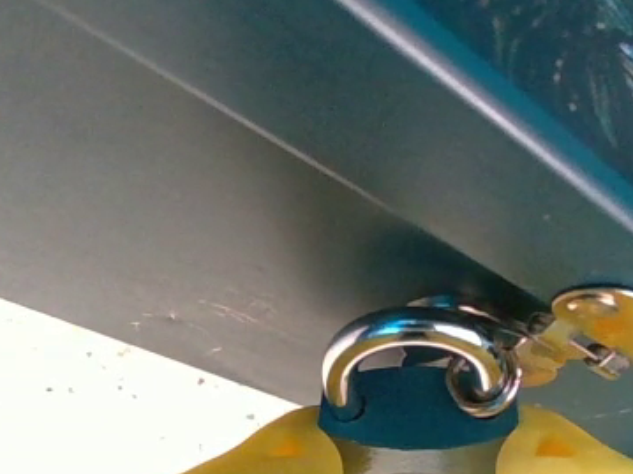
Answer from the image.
Operator: Which of these two is further from the camera: the surface at (x=133, y=229), the surface at (x=491, y=208)?
Robot: The surface at (x=133, y=229) is further away.
Operator: Give me the depth of the surface at (x=311, y=14). A rough figure will do.
Robot: 5 cm, roughly.
Operator: closer to camera: the surface at (x=221, y=275) or the surface at (x=563, y=270)?
Robot: It looks like the surface at (x=563, y=270) is nearer.
Operator: need distance the surface at (x=133, y=229) to the surface at (x=563, y=270)
A rough figure will do.
Robot: 5 cm or so.
Operator: Camera distance of the surface at (x=348, y=244)? A rough figure will do.
Robot: About 8 cm.
Operator: Q: distance between the surface at (x=491, y=208) and the surface at (x=208, y=210)? A rough figure will do.
Robot: My estimate is 4 cm.
